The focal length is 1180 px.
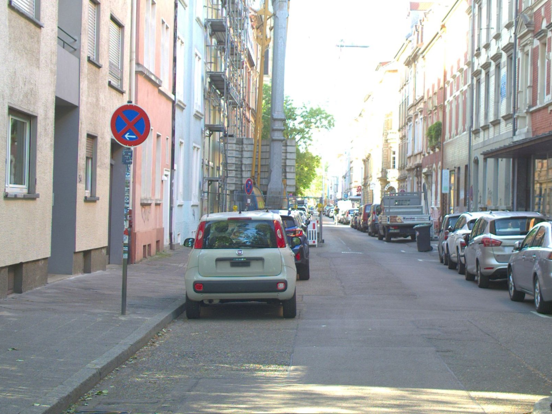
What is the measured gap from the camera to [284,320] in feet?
54.7

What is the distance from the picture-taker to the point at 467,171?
200 feet

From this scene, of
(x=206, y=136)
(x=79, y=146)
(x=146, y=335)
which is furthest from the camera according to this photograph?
(x=206, y=136)

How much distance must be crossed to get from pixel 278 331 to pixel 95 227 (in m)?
9.20

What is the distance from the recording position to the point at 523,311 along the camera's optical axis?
18942 millimetres

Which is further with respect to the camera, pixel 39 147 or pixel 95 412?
pixel 39 147

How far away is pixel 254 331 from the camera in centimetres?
1519

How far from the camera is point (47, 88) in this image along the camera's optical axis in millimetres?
19026

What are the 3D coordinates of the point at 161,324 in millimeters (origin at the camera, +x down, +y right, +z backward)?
(1469, -1442, -14868)

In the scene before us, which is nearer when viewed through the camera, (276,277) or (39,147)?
(276,277)

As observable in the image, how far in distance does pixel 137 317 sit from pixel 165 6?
17924mm

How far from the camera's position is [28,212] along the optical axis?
1798 cm

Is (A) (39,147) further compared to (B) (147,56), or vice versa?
(B) (147,56)

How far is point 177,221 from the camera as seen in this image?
37361 millimetres

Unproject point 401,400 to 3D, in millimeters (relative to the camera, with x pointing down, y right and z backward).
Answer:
(1571, 1028, -9664)

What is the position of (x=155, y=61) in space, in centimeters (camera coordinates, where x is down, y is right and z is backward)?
(-376, -313, -3064)

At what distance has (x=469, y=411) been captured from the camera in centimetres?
945

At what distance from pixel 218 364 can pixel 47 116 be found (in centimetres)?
841

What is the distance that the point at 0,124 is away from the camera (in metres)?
16.2

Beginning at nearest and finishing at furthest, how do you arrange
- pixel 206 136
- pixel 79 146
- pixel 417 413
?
pixel 417 413 < pixel 79 146 < pixel 206 136

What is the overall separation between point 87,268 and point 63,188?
5.38 ft

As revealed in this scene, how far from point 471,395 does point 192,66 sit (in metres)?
31.4

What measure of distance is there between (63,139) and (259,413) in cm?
1195
